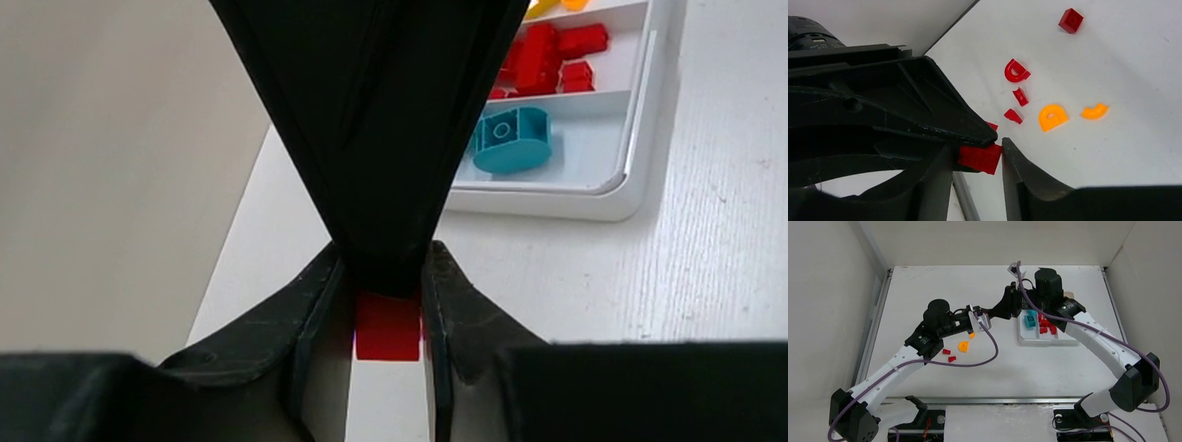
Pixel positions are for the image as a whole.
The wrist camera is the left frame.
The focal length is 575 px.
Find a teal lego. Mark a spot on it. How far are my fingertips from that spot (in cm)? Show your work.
Where the fingertips would meet: at (385, 250), depth: about 14.9 cm
Teal lego: at (512, 140), depth: about 44.2 cm
Forward = object depth - fingertip depth = 44.2 - 14.9 = 29.3 cm
Right of the fingertips: about 8.5 cm
Down from the fingertips: about -5.2 cm
Straight-line distance = sqrt(forward^2 + right^2 + down^2) = sqrt(29.3^2 + 8.5^2 + (-5.2)^2) = 30.9 cm
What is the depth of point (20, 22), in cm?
49.4
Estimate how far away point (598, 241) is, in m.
0.413
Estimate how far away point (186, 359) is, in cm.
7.4
